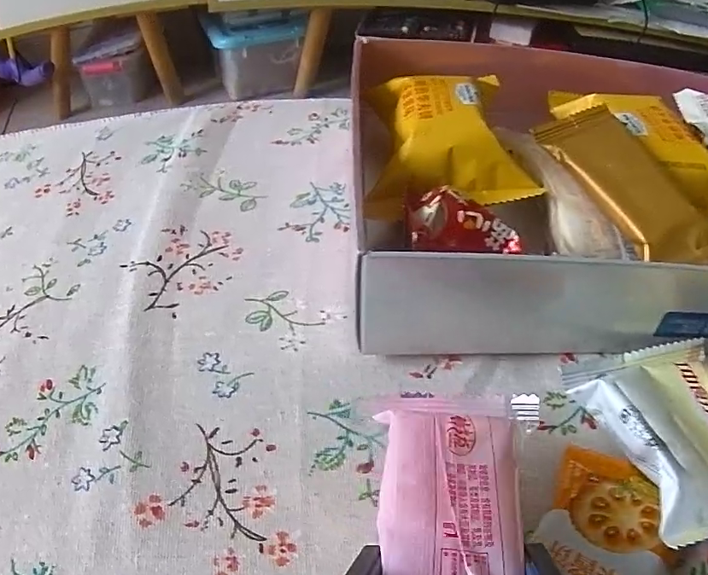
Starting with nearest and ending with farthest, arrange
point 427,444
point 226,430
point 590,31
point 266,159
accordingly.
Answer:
point 427,444
point 226,430
point 266,159
point 590,31

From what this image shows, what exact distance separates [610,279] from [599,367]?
39 millimetres

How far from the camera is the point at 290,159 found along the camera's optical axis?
330 mm

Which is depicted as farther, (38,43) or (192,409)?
(38,43)

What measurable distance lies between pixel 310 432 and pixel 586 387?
94 millimetres

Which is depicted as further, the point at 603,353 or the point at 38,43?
the point at 38,43

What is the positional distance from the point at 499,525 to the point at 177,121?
1.028ft

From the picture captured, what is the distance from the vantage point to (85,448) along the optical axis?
0.672 feet

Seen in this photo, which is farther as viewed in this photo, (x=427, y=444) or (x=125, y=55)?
(x=125, y=55)

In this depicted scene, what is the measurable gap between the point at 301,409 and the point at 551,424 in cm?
8.6

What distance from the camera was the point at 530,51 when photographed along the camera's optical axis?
33.7 centimetres

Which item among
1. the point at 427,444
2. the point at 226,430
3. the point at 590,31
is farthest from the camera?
the point at 590,31

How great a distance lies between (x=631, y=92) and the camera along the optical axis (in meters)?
0.344

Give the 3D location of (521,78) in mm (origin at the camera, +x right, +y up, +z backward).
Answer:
(91, 123, -346)

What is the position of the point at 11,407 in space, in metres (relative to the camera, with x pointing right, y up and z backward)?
(-0.133, -0.039, -0.218)

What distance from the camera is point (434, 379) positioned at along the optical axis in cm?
22.3

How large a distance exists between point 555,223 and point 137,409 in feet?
0.571

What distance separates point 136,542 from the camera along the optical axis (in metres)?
0.179

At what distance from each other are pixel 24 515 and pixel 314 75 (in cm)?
98.2

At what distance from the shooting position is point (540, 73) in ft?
1.129

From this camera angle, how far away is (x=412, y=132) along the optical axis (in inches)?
10.46

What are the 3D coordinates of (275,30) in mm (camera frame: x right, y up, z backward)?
(-141, 432, -1004)

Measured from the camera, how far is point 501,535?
0.129 meters
